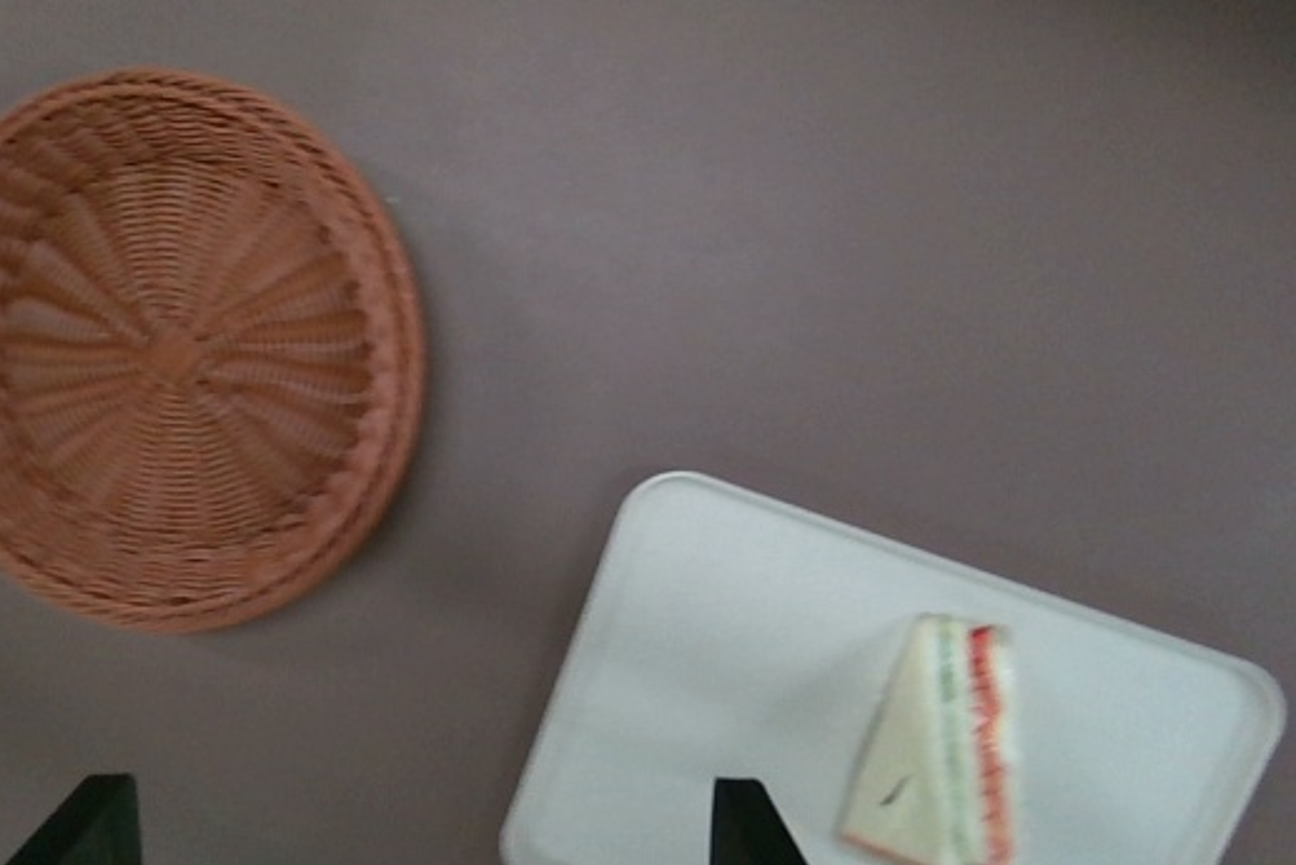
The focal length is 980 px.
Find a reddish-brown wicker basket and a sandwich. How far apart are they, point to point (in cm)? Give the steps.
Reddish-brown wicker basket: at (161, 342), depth ≈ 54.9 cm
Sandwich: at (943, 750), depth ≈ 51.7 cm
Gap across the image ≈ 48.3 cm
Depth gap = 54.9 - 51.7 = 3.2 cm
Distance = √(gap across the image² + depth gap²) = √(48.3² + 3.2²) = 48.4 cm
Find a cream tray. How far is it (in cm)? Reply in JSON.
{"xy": [725, 665], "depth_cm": 55.2}
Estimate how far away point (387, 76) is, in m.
0.532
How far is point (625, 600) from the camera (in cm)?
55.2
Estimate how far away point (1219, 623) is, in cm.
52.7
